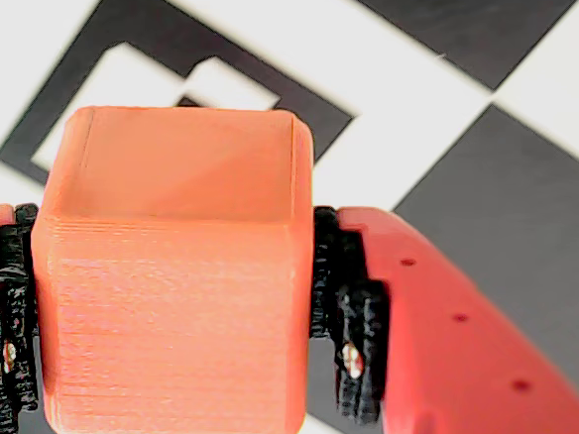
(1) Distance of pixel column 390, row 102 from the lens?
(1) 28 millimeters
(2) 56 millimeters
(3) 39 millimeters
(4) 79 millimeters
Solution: 4
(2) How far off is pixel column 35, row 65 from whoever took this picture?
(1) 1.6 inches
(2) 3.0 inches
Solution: 2
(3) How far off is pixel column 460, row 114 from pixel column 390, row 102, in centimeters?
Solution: 0.9 centimeters.
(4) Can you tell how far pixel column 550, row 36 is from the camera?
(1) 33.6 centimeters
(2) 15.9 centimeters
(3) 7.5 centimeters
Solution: 3
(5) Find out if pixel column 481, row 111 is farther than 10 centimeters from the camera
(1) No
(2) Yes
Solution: 1
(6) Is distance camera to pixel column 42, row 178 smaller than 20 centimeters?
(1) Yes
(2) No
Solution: 1
